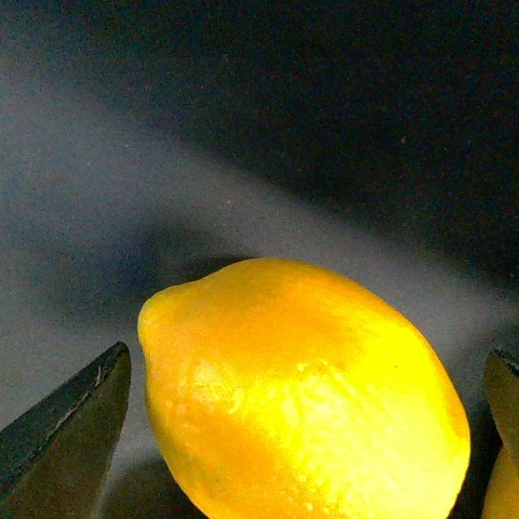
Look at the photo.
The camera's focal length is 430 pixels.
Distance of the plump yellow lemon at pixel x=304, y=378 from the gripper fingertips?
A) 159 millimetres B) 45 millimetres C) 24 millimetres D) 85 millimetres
C

